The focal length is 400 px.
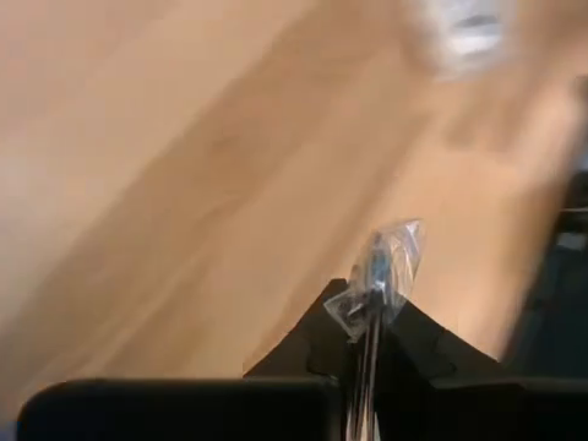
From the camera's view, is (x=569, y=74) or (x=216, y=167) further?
(x=569, y=74)

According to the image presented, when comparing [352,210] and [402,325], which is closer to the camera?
[402,325]

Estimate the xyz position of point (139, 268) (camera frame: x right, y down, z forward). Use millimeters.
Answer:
(-69, 22, 183)

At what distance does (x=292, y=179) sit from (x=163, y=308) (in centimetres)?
9.5

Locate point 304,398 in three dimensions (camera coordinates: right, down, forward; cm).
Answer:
(0.1, 1.5, 3.3)

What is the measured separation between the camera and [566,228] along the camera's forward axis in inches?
13.20

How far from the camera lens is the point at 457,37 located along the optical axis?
0.311 m

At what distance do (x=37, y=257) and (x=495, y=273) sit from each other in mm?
279

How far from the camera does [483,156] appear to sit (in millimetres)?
300

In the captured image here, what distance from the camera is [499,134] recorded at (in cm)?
31.3

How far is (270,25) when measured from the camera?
0.773 feet

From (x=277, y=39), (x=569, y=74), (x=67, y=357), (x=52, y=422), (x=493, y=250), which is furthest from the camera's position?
(x=569, y=74)

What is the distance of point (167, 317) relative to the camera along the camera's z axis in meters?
0.185

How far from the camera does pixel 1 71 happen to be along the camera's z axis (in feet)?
0.570

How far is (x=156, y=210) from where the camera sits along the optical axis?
0.191 m

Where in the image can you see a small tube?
(382,272)

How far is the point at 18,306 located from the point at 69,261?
0.024 metres

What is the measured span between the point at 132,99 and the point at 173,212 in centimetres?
5.7
